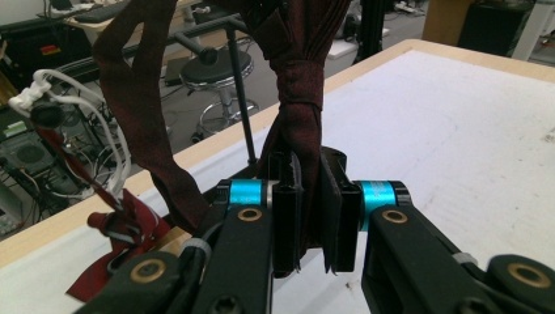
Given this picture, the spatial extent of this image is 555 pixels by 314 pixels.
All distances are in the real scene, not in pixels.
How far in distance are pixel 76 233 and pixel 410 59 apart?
0.618 metres

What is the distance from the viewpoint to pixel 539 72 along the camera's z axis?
1.609 feet

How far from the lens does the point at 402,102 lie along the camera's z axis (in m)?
0.449

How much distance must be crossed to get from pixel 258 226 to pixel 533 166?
15.50 inches

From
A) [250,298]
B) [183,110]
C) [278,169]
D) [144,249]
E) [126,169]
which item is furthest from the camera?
[183,110]

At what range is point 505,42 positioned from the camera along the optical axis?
5.800 ft

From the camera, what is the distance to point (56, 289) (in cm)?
26.6

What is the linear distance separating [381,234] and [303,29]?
0.064 metres

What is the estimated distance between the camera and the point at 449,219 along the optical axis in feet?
0.923

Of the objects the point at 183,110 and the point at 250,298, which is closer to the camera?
the point at 250,298

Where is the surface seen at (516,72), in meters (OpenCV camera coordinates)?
(0.431, -0.150, 0.504)

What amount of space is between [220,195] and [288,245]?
0.082 ft

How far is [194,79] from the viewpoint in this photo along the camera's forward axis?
1.148 m

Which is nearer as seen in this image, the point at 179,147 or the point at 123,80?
the point at 123,80

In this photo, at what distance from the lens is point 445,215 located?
0.285 m

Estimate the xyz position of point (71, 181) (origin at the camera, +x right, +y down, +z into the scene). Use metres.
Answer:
(-0.928, 0.115, 1.273)

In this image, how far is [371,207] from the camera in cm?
7.9

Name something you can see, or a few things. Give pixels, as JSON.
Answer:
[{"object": "striped red bow tie", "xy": [123, 226]}]
